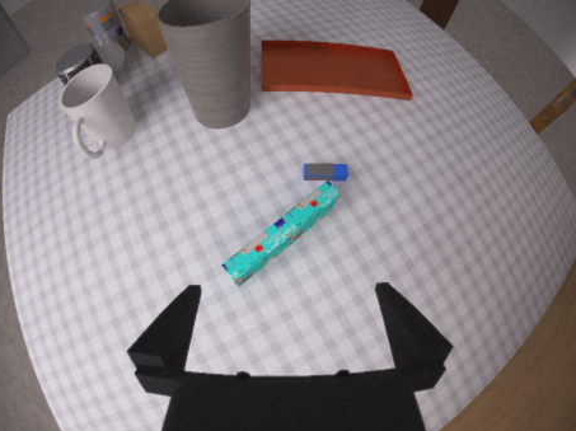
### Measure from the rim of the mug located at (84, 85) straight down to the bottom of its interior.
Roughly 10.5 centimeters.

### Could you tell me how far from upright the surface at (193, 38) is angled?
Roughly 2 deg.

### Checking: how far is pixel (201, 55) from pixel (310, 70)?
Roughly 23.9 centimeters.

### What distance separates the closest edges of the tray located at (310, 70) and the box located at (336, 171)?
Roughly 14.4 centimeters.

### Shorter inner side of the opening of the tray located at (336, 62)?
Roughly 12.2 centimeters.

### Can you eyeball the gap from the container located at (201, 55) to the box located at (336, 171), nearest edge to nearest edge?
Roughly 11.7 centimeters.

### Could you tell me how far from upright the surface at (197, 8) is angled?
Roughly 2 deg.

